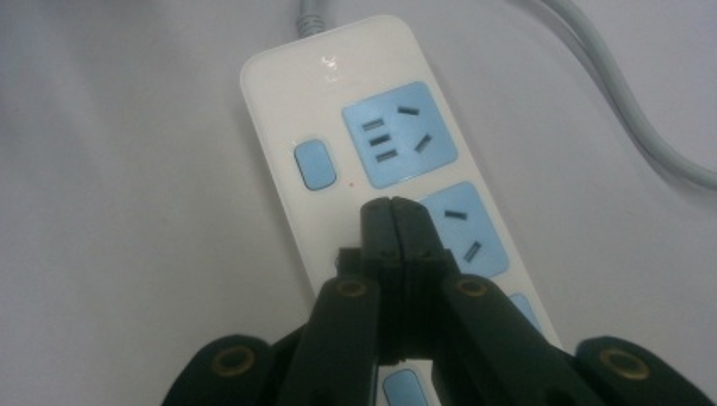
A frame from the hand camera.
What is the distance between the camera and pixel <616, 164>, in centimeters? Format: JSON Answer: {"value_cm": 16.6}
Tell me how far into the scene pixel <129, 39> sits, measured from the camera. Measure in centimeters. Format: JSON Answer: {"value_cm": 16.9}
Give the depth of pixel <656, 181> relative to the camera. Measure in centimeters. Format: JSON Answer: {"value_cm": 16.6}
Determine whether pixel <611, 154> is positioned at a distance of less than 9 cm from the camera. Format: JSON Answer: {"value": false}
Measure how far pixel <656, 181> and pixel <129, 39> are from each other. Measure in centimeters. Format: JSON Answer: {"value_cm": 25.0}
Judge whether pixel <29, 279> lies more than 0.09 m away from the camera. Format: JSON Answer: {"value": true}
